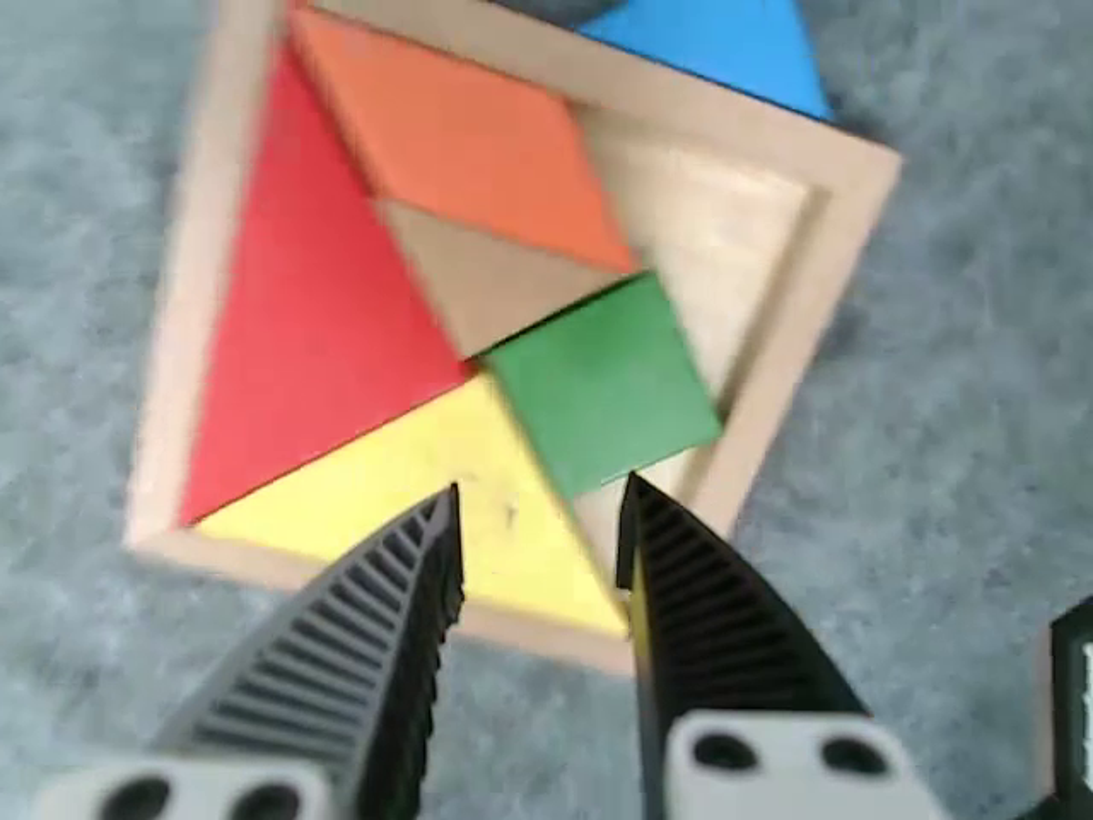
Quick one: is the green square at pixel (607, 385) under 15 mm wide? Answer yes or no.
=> No.
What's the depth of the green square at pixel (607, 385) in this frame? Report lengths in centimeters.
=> 14.4 cm.
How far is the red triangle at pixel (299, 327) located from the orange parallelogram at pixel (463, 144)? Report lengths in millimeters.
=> 44 mm.
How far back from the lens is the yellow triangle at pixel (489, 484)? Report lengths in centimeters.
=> 15.2 cm.
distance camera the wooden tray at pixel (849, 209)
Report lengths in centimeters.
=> 12.8 cm.
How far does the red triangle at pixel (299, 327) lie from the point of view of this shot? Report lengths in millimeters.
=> 141 mm.
